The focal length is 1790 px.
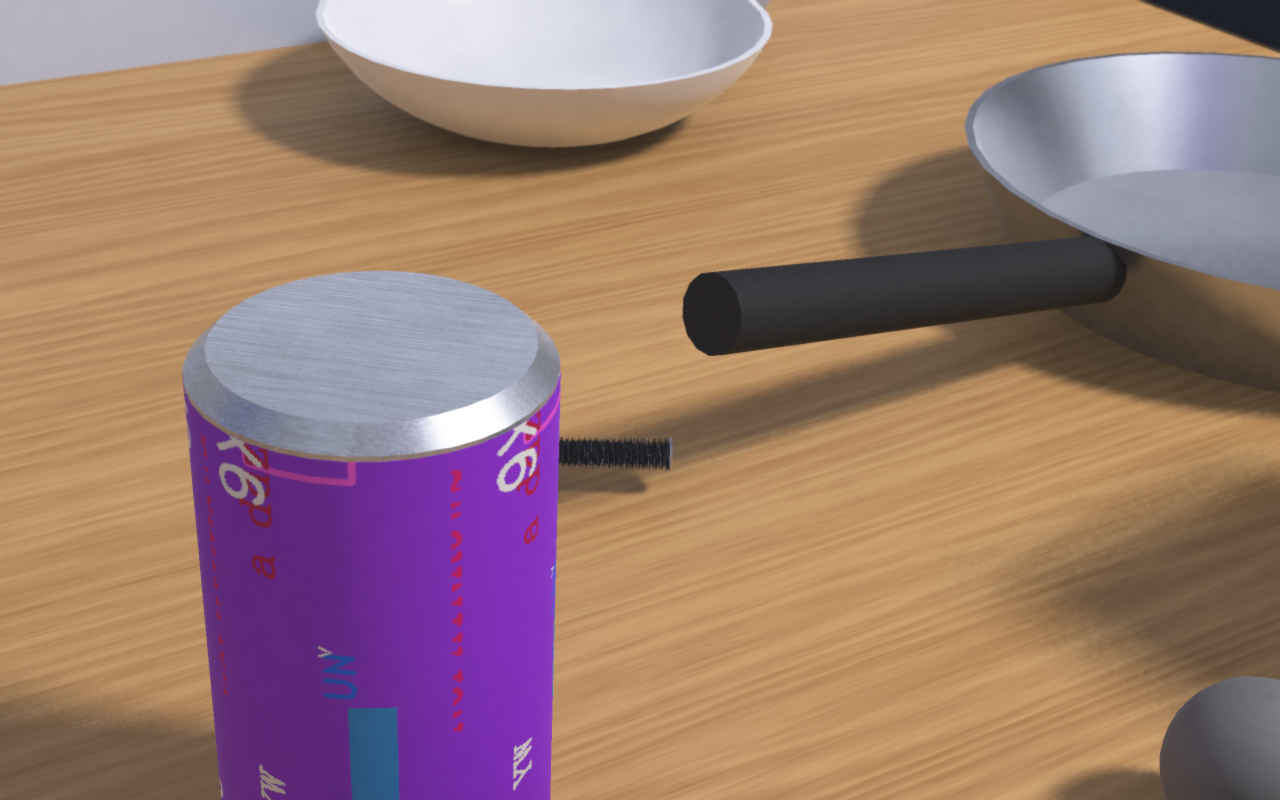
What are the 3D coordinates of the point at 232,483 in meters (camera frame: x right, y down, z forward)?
(-0.068, 0.014, 0.298)

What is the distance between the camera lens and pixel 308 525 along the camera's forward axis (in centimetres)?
29.5

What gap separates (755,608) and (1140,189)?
335 millimetres

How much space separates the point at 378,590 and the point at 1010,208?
1.191 ft

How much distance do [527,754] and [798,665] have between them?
0.12 metres

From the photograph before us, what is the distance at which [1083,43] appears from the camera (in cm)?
89.0

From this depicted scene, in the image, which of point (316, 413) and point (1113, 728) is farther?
point (1113, 728)

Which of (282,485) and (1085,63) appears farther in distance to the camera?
(1085,63)

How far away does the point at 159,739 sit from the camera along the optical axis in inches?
15.89

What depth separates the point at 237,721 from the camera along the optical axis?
0.33m

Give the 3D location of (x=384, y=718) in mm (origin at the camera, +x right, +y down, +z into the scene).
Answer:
(-45, 56, 314)

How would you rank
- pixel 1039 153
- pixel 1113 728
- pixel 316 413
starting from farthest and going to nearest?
pixel 1039 153 > pixel 1113 728 > pixel 316 413

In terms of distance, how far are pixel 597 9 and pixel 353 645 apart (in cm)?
56.8

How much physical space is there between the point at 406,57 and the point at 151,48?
11.6 centimetres

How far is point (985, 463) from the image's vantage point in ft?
1.73

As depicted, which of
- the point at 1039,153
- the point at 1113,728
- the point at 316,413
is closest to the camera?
the point at 316,413

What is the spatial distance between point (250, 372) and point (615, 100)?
0.40 m

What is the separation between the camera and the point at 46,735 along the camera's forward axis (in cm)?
40.3

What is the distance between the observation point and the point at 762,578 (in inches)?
18.49

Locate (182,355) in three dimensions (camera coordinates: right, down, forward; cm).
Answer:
(-14.4, -1.4, 56.3)

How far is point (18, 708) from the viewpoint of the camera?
1.348 feet

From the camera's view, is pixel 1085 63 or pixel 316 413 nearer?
pixel 316 413

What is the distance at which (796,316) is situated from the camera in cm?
46.4
